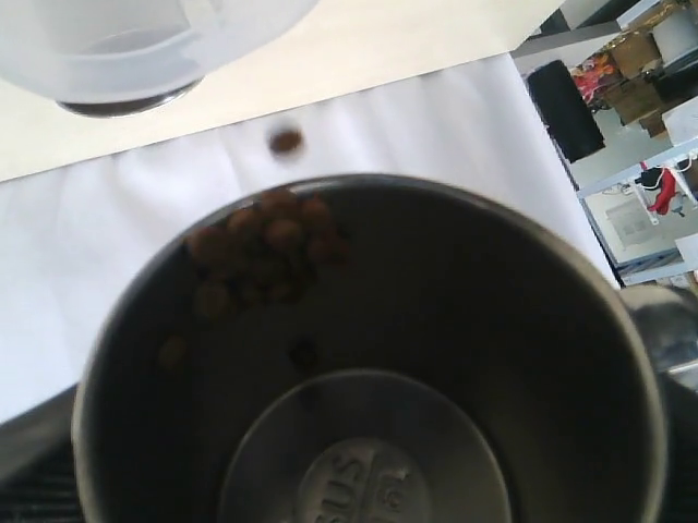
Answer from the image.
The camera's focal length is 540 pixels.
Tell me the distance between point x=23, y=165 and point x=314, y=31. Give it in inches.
11.7 in.
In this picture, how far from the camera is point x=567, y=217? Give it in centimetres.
69.5 cm.
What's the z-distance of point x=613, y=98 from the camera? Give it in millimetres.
3369 mm.
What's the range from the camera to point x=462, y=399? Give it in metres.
0.123 m.
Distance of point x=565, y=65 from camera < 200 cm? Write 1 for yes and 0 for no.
1
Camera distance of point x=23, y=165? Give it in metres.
0.501 m.
